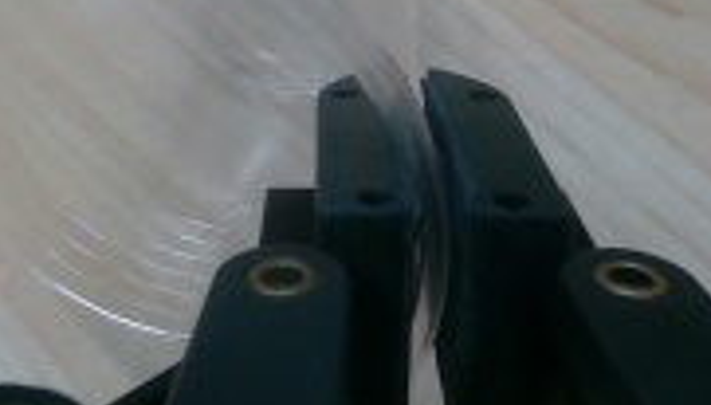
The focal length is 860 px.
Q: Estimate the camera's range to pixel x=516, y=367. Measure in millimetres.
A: 84 millimetres.
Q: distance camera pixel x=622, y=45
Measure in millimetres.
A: 183 millimetres.
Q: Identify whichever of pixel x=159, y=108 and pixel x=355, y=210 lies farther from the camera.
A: Pixel x=159, y=108.
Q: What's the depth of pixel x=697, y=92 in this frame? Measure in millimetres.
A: 178 millimetres.
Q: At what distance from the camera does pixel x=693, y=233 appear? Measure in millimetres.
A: 165 millimetres.
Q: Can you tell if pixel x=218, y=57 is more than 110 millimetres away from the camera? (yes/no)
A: Yes.
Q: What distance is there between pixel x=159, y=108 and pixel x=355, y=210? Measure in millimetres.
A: 102 millimetres.
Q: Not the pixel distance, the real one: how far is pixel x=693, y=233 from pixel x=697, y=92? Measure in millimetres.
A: 32 millimetres.
